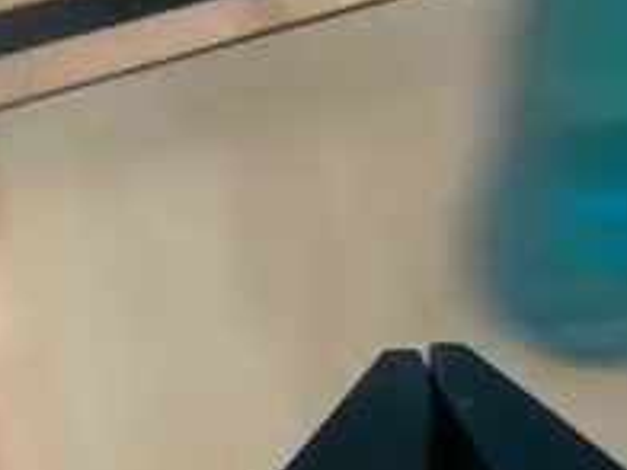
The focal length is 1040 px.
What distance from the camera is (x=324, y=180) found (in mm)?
410

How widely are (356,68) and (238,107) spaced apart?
0.052m

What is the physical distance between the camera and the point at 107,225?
0.400 metres

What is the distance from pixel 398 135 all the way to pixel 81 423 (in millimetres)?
166

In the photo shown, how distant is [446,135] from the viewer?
0.420 meters

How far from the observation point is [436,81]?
43.1cm

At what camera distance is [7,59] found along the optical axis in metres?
0.429

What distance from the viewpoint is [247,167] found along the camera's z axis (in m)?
0.412

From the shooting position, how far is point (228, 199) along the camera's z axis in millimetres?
406

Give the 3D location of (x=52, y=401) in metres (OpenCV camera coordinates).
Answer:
(-0.093, 0.059, 0.371)

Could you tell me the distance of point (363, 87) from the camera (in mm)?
428

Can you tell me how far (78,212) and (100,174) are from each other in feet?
0.060

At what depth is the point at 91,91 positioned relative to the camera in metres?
0.424

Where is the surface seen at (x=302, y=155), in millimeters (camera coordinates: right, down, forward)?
(-5, -32, 415)

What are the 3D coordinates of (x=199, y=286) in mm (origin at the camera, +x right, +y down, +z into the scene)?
(-43, 19, 391)
